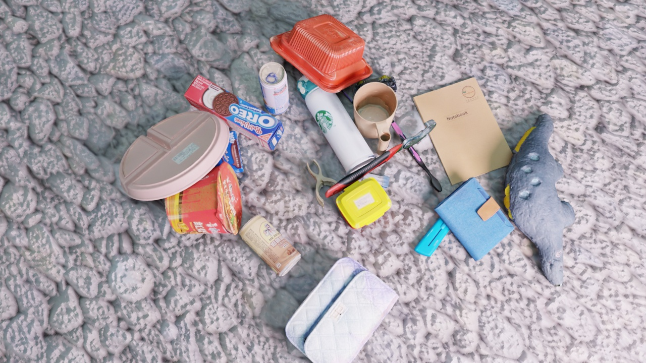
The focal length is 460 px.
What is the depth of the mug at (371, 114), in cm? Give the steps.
Opposite edges: (390, 87), (377, 153)
True size across the view ~ 13.5 cm
Apparent size = sqrt((390 - 377)**2 + (153 - 87)**2) = 67 px
Distance from the camera = focal length * true size / apparent size = 460 * 13.5 / 67 = 92.7 cm
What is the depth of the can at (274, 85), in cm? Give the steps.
Opposite edges: (271, 61), (276, 115)
True size across the view ~ 10.7 cm
Apparent size = sqrt((276 - 271)**2 + (115 - 61)**2) = 54 px
Distance from the camera = focal length * true size / apparent size = 460 * 10.7 / 54 = 91.1 cm
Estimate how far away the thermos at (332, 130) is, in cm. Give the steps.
Opposite edges: (303, 76), (358, 168)
True size across the view ~ 22.0 cm
Apparent size = sqrt((358 - 303)**2 + (168 - 76)**2) = 107 px
Distance from the camera = focal length * true size / apparent size = 460 * 22.0 / 107 = 94.6 cm
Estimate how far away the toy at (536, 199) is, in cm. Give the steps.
Opposite edges: (524, 134), (560, 285)
True size across the view ~ 30.5 cm
Apparent size = sqrt((560 - 524)**2 + (285 - 134)**2) = 155 px
Distance from the camera = focal length * true size / apparent size = 460 * 30.5 / 155 = 90.5 cm
